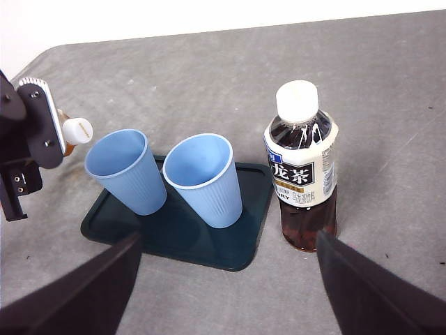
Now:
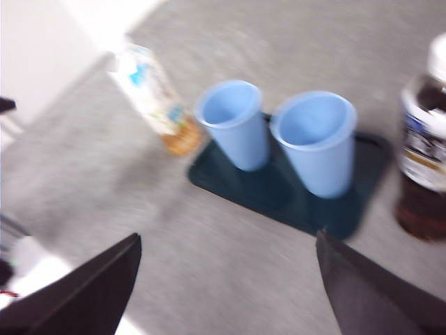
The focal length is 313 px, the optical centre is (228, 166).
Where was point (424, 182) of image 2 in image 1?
[292, 202]
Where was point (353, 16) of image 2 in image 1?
[231, 61]
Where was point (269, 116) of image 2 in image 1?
[164, 158]
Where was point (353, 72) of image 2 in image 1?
[236, 110]
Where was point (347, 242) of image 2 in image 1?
[249, 267]
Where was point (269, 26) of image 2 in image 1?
[157, 73]
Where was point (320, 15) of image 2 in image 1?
[203, 61]
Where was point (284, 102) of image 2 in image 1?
[178, 142]
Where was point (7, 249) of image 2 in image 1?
out of view
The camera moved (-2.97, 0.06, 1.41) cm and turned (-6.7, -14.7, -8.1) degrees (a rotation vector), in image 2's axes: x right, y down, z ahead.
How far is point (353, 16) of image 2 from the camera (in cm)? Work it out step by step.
Match in image 1: (231, 61)
Lens distortion: small
With the camera's turn undone = (231, 61) rotated by (6.7, 14.7, 8.1) degrees = (335, 20)
Shift in x = 335 - 353 = -18 px
Pixels from centre = 335 - 228 = 107 px
Depth = (focal length * move right - pixels from centre * move ahead) / shift = (313 * (-2.97) - 107 * 1.41) / (-18) = (-929.61 - 150.87) / (-18) = -1080.48 / (-18) = 60.0 cm
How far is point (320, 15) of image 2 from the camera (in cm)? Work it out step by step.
Match in image 1: (203, 61)
Lens distortion: small
With the camera's turn undone = (203, 61) rotated by (6.7, 14.7, 8.1) degrees = (304, 19)
Shift in x = 304 - 320 = -16 px
Pixels from centre = 304 - 228 = 76 px
Depth = (focal length * move right - pixels from centre * move ahead) / shift = (313 * (-2.97) - 76 * 1.41) / (-16) = (-929.61 - 107.16) / (-16) = -1036.77 / (-16) = 64.8 cm
